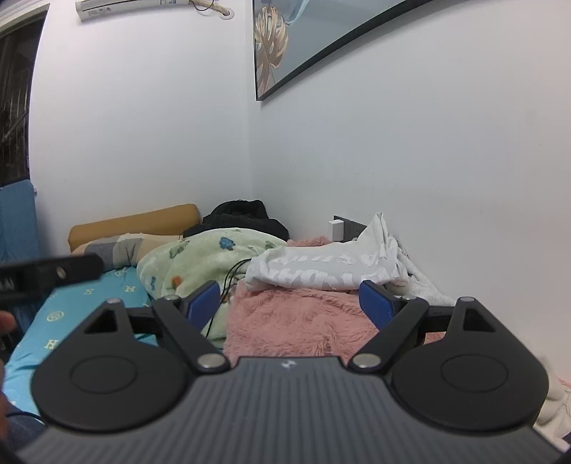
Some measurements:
Query: Camera-to-point at (282, 208) range (millimetres)? Format: JSON
Result: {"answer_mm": 1237}
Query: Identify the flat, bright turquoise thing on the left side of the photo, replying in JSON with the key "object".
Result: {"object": "bed covering"}
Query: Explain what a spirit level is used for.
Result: A spirit level is used to check whether a surface is perfectly horizontal or vertical.
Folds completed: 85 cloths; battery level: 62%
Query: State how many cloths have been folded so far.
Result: 85 cloths
Query: How far is the point at (390, 171) located from the point at (359, 149) (millimetres)? Format: JSON
Result: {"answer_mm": 133}
Query: what's the real distance the point at (331, 267) to the green printed fleece blanket at (200, 261)
Report lengths in millimetres. Format: JSON
Result: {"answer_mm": 416}
Query: What distance separates the point at (331, 267) from the camera (millimetres)? Format: JSON
Result: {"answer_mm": 438}
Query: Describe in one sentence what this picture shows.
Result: A dark gripper is in the foreground of a white-walled room, with rumpled fabrics and bedding piled up beyond it.
